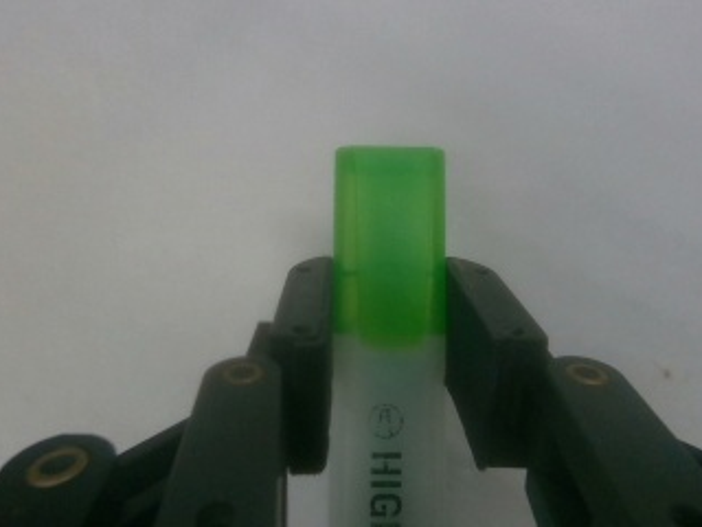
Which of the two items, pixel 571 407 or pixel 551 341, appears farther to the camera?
pixel 551 341

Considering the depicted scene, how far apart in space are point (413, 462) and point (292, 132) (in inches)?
4.31

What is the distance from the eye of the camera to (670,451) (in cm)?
5.4

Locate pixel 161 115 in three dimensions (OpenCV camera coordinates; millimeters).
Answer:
(-65, -51, 161)

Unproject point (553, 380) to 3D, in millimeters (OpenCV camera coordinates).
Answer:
(29, 17, 67)

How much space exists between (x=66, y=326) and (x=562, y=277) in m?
0.152

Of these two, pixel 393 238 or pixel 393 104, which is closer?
pixel 393 238

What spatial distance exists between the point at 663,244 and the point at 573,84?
0.056m

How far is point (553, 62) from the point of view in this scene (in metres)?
0.151

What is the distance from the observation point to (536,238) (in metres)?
0.140

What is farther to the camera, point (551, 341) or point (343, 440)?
point (551, 341)

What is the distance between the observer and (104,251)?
0.502 feet

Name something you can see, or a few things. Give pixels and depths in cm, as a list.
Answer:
- green-capped highlighter (389,253): 8.7 cm

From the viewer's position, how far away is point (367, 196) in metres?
0.087

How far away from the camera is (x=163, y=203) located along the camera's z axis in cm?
15.5

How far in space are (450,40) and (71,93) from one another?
13.3cm

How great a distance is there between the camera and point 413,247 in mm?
87

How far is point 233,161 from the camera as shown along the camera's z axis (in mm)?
155
